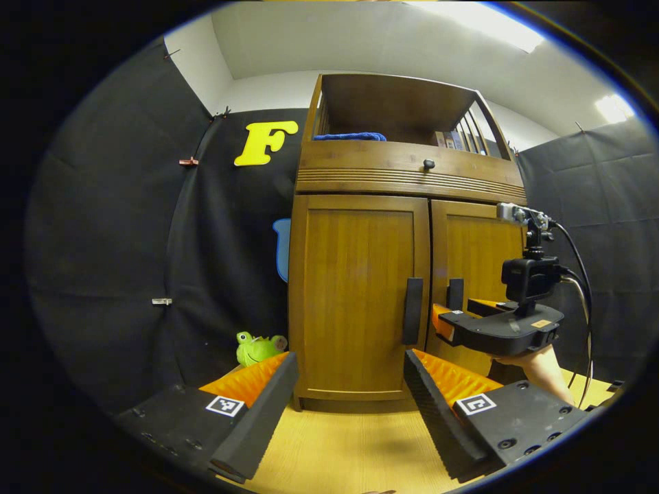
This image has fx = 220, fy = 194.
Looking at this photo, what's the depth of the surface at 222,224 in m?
0.858
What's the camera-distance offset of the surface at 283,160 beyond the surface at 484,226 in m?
0.518
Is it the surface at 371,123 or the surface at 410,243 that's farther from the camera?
surface at 371,123
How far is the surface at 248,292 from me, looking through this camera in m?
0.843
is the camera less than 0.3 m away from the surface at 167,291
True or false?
false
